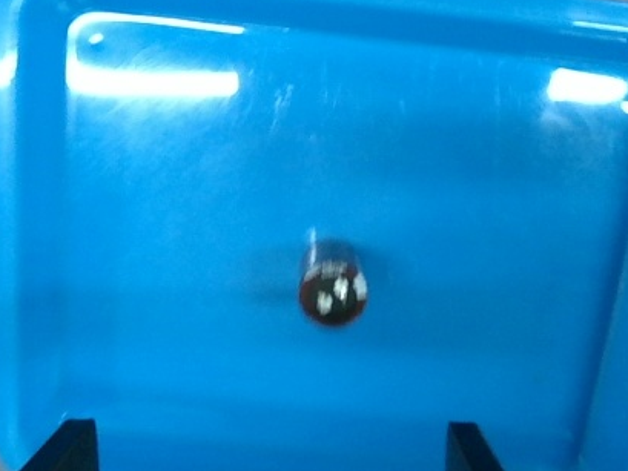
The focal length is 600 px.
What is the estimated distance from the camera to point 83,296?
0.994 ft

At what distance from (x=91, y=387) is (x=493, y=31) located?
0.266 meters

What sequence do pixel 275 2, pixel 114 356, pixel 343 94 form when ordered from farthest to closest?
pixel 114 356, pixel 343 94, pixel 275 2

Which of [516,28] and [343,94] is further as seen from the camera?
[343,94]

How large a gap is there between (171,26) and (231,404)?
193 mm

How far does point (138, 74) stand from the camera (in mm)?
280

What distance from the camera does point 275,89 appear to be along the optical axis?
28.3 cm

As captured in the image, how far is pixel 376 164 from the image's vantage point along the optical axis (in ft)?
0.956

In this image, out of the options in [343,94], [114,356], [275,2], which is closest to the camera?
[275,2]

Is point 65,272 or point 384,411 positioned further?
point 384,411

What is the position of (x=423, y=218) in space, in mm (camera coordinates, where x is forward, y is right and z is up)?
(298, 54, 8)

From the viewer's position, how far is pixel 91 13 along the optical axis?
0.272 meters

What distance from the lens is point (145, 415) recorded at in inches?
12.52

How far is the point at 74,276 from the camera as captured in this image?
0.301 meters

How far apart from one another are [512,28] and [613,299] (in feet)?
0.494

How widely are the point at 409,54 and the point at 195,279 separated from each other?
0.499 ft

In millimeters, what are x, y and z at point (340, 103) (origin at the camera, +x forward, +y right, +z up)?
(284, 12, 63)

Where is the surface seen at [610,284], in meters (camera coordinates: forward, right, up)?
(0.306, 0.153, -0.025)

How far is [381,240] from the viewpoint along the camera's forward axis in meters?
0.300

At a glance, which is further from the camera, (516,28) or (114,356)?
(114,356)

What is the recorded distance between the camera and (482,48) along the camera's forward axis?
10.89 inches

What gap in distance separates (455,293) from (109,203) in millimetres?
180

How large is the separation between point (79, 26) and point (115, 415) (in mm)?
199
